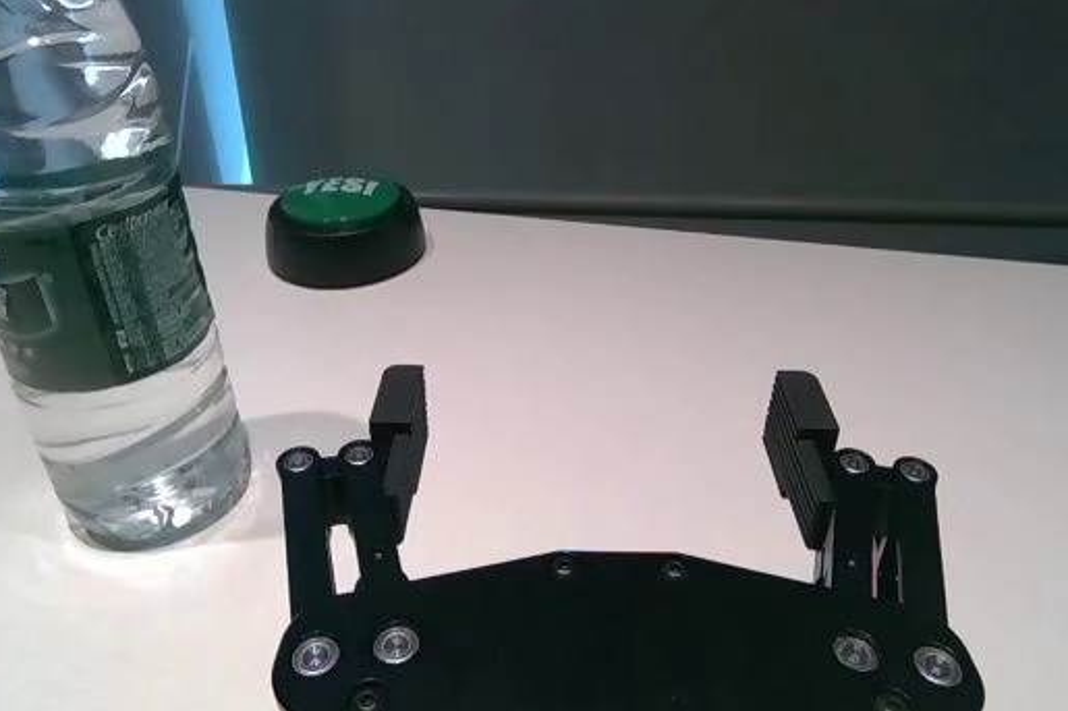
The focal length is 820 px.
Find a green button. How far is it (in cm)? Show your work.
Pixel: (334, 204)
Endpoints: (280, 204), (395, 204)
Size in the image = 395 − 280 = 115 px
Physical size ≈ 6.1 cm
Distance from the camera = focal length × physical size ÷ size in the image = 820 × 6.1 ÷ 115 = 43.5 cm
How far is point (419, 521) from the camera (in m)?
0.29
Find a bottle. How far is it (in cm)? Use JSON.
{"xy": [30, 100], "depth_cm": 20.1}
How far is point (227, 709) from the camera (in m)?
0.23
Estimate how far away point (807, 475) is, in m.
0.15
